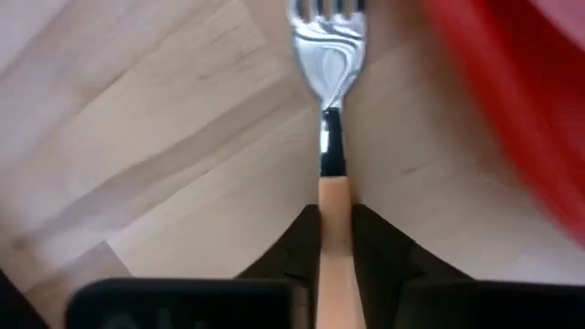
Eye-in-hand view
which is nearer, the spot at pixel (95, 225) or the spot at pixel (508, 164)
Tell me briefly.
The spot at pixel (508, 164), it seems.
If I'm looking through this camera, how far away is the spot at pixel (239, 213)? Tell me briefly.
Looks like 12.1 centimeters.
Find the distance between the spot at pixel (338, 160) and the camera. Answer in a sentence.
I'd estimate 10.3 centimeters.
